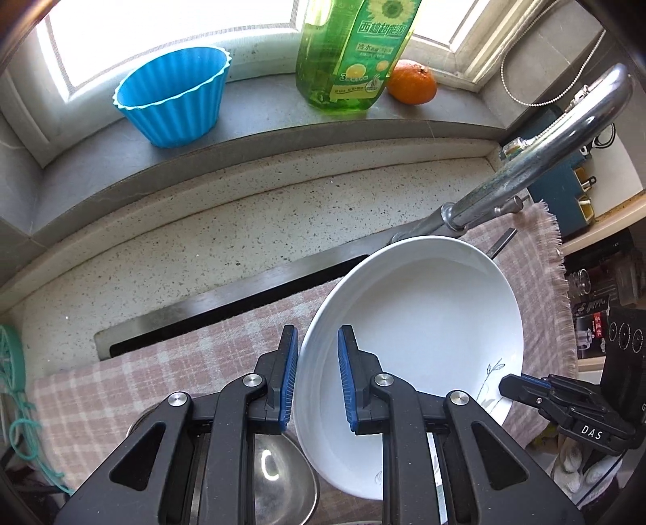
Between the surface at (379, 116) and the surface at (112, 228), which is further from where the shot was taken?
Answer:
surface at (379, 116)
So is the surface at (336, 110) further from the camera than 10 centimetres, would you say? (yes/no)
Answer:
yes
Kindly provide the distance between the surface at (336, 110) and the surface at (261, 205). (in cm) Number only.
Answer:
14.3
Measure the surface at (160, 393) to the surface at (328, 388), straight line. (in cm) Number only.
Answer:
17.1
